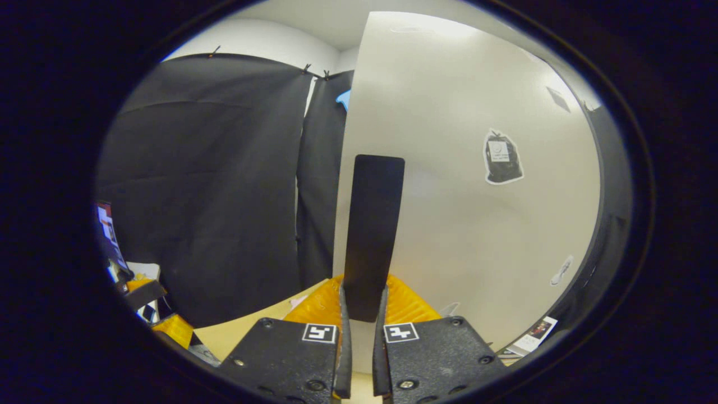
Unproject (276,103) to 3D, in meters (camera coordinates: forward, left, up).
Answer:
(0.679, 0.408, 0.572)

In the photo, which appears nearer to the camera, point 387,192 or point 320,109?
point 387,192

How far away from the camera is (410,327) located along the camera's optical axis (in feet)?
0.221

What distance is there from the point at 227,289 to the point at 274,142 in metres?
0.952

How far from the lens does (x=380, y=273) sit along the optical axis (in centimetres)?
12.3

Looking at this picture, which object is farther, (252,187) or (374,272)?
(252,187)

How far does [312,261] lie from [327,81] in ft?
3.838

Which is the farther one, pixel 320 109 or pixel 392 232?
pixel 320 109

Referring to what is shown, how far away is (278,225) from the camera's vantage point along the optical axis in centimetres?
80.6

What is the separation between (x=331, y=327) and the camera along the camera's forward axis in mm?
69

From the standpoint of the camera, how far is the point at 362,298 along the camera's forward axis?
12.5 cm

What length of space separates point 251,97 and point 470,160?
3.178 ft

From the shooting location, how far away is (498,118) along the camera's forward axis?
0.431 feet

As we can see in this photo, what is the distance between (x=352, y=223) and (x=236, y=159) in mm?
846

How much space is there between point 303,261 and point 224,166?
736 mm

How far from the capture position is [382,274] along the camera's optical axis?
0.123m

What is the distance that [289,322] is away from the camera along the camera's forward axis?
6.9 cm

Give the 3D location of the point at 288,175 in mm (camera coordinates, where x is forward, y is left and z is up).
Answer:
(773, 328, 162)

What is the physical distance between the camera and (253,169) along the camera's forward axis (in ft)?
2.295

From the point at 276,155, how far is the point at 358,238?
2.530 feet

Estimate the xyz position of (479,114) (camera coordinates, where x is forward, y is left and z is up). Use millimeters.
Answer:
(141, -131, 115)
